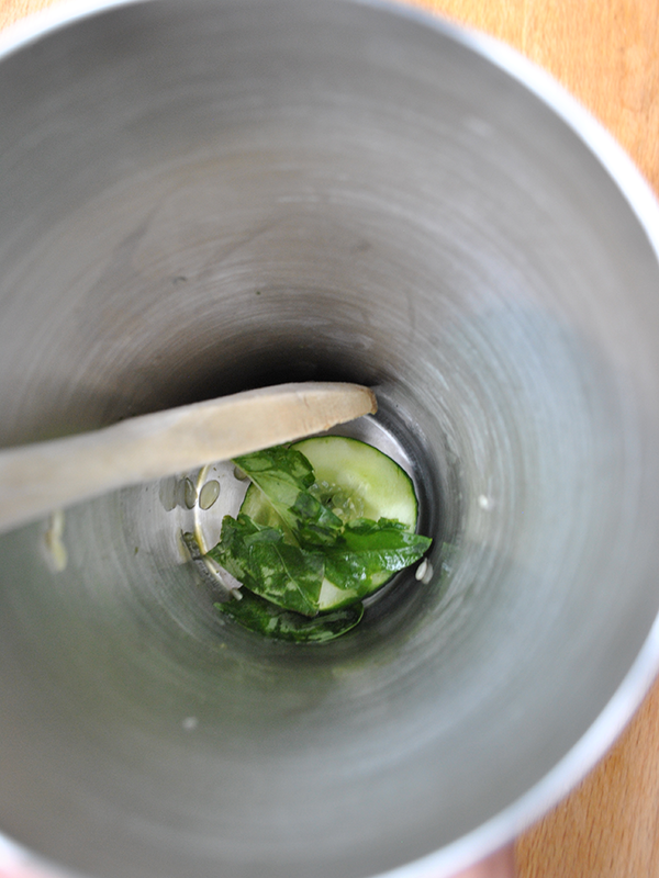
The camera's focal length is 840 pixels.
what's the real distance the spot at pixel x=568, y=643 to the cucumber slice at x=346, y=497
Options: 2.2 centimeters | 8.8 centimeters | 5.5 centimeters | 3.5 centimeters
8.8 centimeters

What's the camera's distance to the cucumber slice?
Options: 45.1 centimeters | 21.6 centimeters | 10.3 centimeters
21.6 centimeters

The basil leaf at x=290, y=620 vs the spot at pixel x=568, y=643, which is nearer the lens?
Options: the spot at pixel x=568, y=643 | the basil leaf at x=290, y=620
the spot at pixel x=568, y=643

Give me the range from the camera to the spot at pixel x=264, y=41.
Options: 21.9 centimeters | 8.4 centimeters | 13.6 centimeters | 5.2 centimeters
13.6 centimeters

Looking at this photo, what's the depth of the spot at pixel x=419, y=72?
Options: 26.1 centimeters | 13.5 centimeters
13.5 centimeters

Find the distance between the spot at pixel x=501, y=662 and the basil leaf at x=290, y=620.
Options: 4.5 centimeters | 6.6 centimeters
6.6 centimeters

What's the distance to the spot at pixel x=501, y=662 from the camera position?
Options: 14.5 centimeters | 22.0 centimeters
14.5 centimeters

